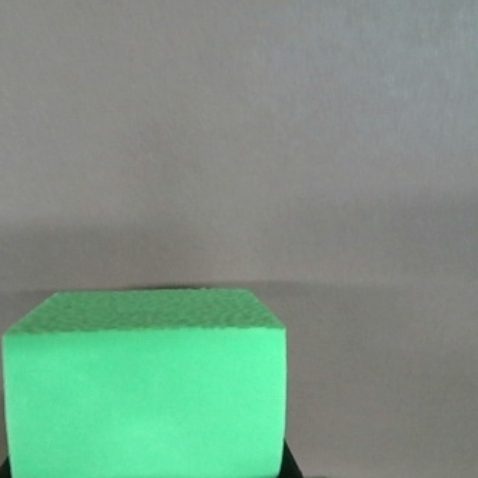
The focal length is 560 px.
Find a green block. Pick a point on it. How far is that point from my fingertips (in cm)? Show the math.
Where the fingertips would meet: at (153, 445), depth ≈ 16.4 cm
Green block: at (147, 395), depth ≈ 11.7 cm
Forward = object depth - fingertip depth = 11.7 - 16.4 = -4.7 cm
Right of the fingertips ≈ 0.2 cm
Down from the fingertips ≈ -2.8 cm
Distance = √(forward² + right² + down²) = √((-4.7)² + 0.2² + (-2.8)²) = 5.5 cm
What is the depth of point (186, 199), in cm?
20.6
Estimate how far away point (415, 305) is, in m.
0.21
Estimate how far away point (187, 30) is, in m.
0.20
